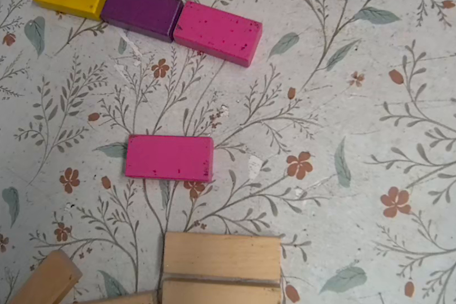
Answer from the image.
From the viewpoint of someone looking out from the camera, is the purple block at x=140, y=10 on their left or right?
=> left
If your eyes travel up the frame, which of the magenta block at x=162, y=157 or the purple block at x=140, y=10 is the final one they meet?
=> the purple block
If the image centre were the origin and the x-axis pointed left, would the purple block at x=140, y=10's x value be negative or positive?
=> positive
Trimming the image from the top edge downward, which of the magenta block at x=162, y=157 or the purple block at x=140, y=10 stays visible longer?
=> the magenta block
